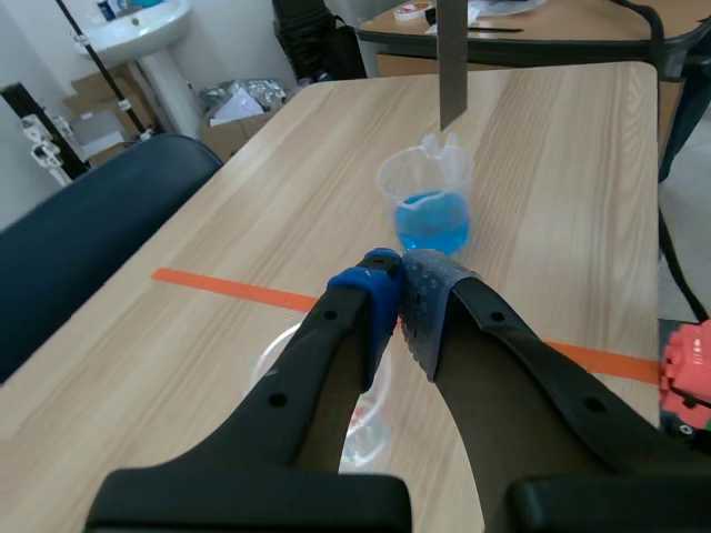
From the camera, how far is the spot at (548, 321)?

Roughly 14.3 in.

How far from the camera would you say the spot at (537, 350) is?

Roughly 2.4 in.

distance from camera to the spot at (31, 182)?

Roughly 73.3 in.

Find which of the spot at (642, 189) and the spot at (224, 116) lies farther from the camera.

The spot at (224, 116).

